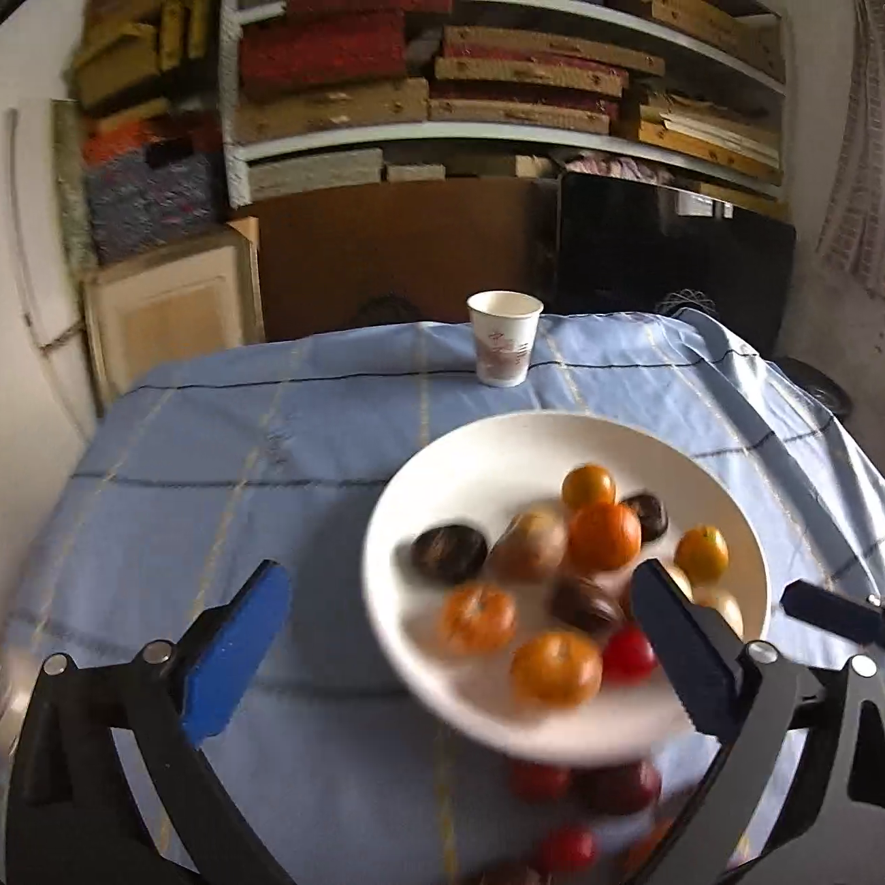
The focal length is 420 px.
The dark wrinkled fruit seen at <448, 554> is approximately 0.043 metres in width.
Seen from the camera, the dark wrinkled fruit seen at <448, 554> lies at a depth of 0.238 metres.
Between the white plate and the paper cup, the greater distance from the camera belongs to the paper cup.
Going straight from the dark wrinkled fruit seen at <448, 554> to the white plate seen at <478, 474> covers 0.083 metres.
